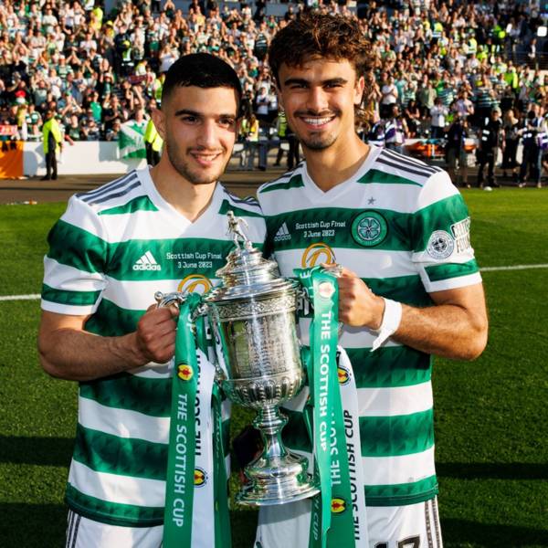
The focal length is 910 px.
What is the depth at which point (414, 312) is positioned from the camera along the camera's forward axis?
8.70 feet

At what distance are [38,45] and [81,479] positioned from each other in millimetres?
25411

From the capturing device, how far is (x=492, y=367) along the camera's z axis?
7133 mm

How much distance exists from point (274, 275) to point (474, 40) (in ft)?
115

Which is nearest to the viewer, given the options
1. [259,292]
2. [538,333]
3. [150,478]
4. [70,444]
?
[259,292]

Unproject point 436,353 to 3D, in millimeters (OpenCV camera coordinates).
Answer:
(493, 243, 2771)

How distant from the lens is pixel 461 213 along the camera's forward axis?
2.84 m

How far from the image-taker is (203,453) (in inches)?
101

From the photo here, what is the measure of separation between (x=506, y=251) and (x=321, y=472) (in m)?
10.0

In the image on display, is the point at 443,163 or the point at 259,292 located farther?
the point at 443,163

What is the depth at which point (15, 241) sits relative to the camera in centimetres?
1256

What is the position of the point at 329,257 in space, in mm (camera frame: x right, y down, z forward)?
(178, -54, 2928)

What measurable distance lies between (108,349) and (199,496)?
0.49 meters

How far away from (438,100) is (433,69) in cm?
469

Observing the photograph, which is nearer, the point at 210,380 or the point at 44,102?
the point at 210,380

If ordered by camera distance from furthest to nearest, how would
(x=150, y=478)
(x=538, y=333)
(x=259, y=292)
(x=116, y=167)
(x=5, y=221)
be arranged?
1. (x=116, y=167)
2. (x=5, y=221)
3. (x=538, y=333)
4. (x=150, y=478)
5. (x=259, y=292)

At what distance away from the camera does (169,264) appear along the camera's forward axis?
277 centimetres

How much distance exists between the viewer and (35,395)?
6445mm

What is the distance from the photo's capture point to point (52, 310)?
2.71 metres

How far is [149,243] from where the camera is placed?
2764mm

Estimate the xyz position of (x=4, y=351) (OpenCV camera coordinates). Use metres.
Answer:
(-2.21, 0.63, 7.47)

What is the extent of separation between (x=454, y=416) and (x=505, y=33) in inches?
1322

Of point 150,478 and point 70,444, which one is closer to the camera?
point 150,478
